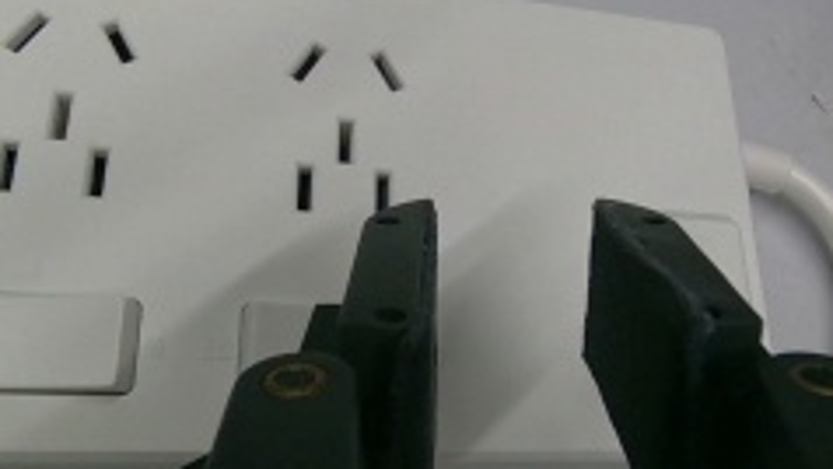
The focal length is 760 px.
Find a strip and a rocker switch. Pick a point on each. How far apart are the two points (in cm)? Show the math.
Strip: pixel (155, 169), depth: about 11.7 cm
Rocker switch: pixel (19, 344), depth: about 10.4 cm
Gap in the image plane: about 2.9 cm
Depth gap = 11.7 - 10.4 = 1.3 cm
Straight-line distance = sqrt(gap in the image plane^2 + depth gap^2) = sqrt(2.9^2 + 1.3^2) = 3.2 cm
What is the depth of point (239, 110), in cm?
12.3
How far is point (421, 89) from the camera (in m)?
0.13
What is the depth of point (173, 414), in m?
0.11
